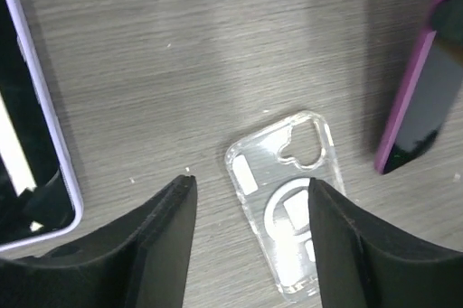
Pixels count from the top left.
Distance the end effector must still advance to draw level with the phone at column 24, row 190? Roughly 1.9 cm.
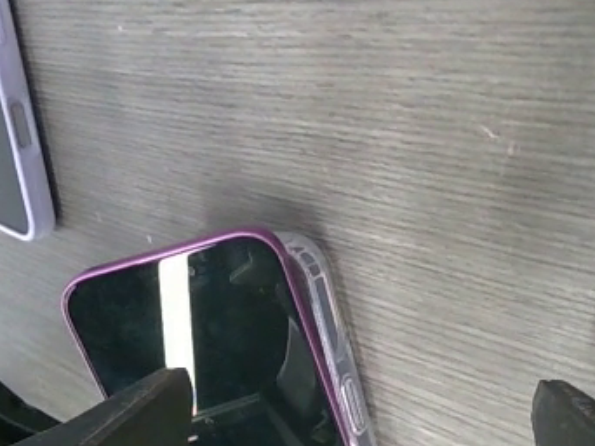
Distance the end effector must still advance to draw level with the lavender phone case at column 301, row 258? Roughly 6.0 cm.
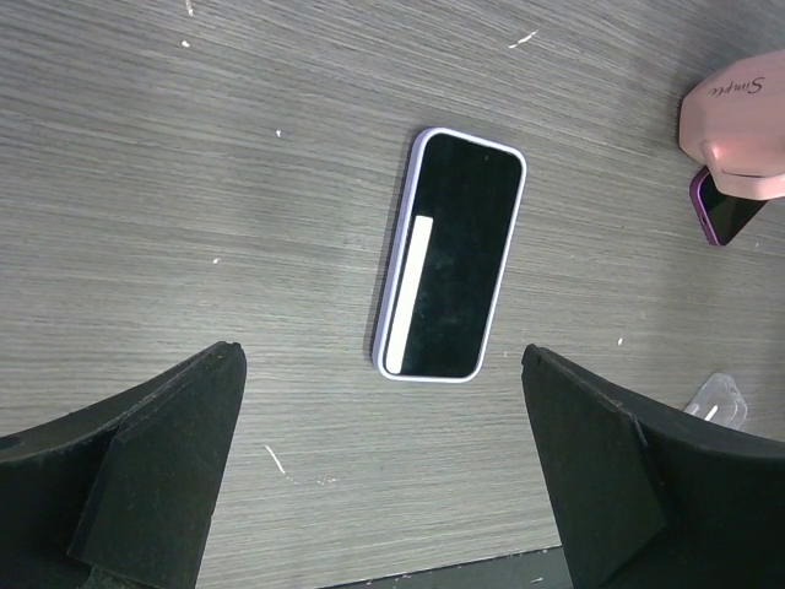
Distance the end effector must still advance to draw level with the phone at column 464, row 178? Roughly 15.1 cm.
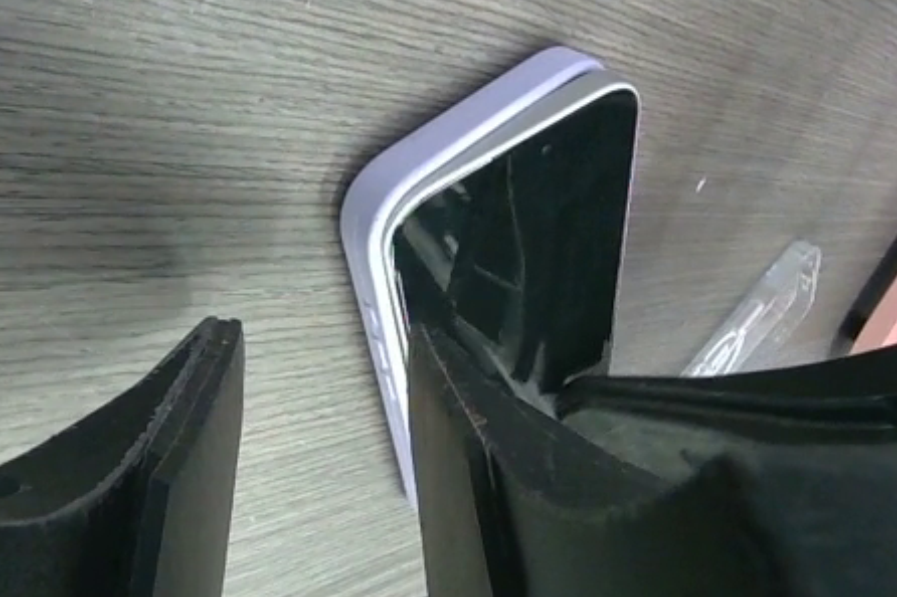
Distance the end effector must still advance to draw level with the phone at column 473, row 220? Roughly 3.2 cm.
